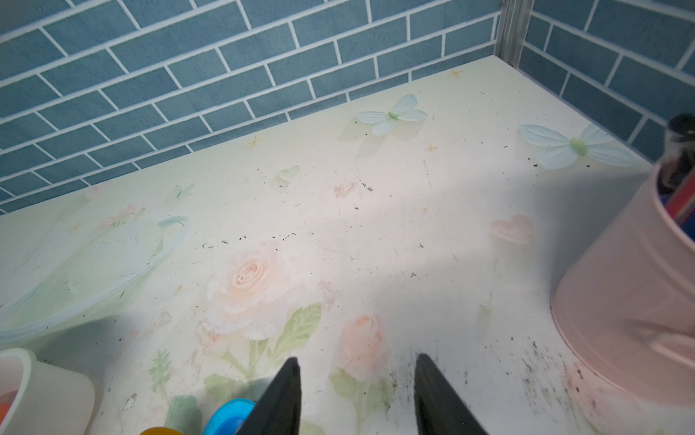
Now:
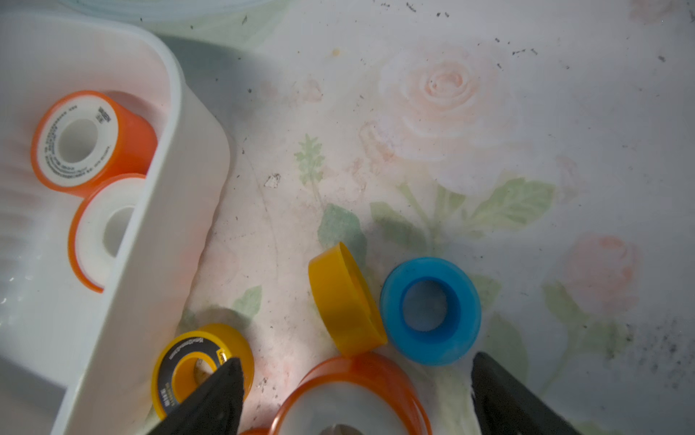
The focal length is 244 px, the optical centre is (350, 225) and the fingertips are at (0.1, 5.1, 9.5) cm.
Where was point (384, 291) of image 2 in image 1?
out of view
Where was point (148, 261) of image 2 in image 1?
out of view
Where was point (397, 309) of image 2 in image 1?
out of view
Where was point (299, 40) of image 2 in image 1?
[157, 290]
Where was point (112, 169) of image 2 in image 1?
out of view
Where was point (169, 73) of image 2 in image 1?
[26, 367]
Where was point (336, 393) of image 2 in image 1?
out of view
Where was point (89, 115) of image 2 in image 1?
out of view
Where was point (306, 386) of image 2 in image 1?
out of view
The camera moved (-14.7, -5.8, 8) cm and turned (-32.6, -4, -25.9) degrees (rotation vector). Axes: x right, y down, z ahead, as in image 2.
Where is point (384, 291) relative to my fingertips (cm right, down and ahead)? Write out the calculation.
Match in image 1: out of view, so can't triangulate
Estimated depth ≈ 14.2 cm
Right of the camera ≈ 2.0 cm
Down from the camera ≈ 3.6 cm
Offset = (right, down, depth) - fingertips = (2.0, 3.6, 14.2) - (0.1, 5.1, 9.5) = (1.9, -1.5, 4.7) cm
If I closed now, would that point be between the fingertips? no
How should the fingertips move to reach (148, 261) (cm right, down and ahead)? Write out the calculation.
Match in image 1: out of view, so can't triangulate
Estimated depth ≈ 12.5 cm
Right of the camera = (x - centre x) × depth / focal length = (148 - 350) × 12.5 / 244 = -10.3 cm
Down from the camera = (y - centre y) × depth / focal length = (261 - 225) × 12.5 / 244 = 1.8 cm
Offset = (right, down, depth) - fingertips = (-10.3, 1.8, 12.5) - (0.1, 5.1, 9.5) = (-10.4, -3.3, 3.0) cm
If I closed now, would that point be between the fingertips? no
